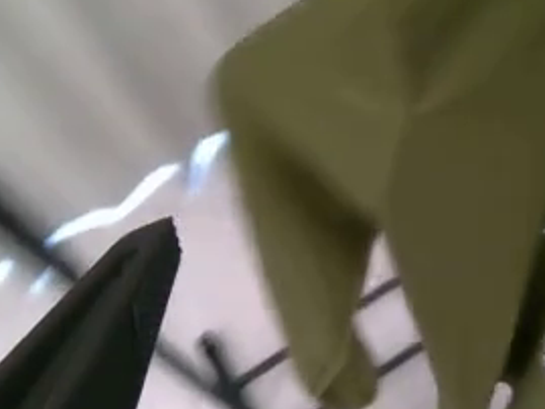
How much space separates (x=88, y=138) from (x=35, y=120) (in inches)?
4.55

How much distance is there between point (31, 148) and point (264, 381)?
674 mm

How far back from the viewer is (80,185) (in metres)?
1.546

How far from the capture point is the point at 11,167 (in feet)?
4.762

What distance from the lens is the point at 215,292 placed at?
1.396m

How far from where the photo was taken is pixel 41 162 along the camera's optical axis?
1.472m

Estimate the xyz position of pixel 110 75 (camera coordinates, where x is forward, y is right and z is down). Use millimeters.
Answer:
(1398, -313, -252)

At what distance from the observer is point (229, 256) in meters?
1.438

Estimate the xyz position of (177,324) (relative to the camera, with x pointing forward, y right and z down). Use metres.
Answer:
(1.373, -0.188, 0.247)

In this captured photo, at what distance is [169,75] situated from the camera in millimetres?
1475

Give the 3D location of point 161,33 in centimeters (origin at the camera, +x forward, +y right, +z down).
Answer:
(140.6, -21.6, -34.1)

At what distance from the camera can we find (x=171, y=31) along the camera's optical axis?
1.410m

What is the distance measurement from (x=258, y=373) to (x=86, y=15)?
2.407 feet

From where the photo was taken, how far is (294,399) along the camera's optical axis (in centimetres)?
119.1

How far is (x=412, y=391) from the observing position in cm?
113.4
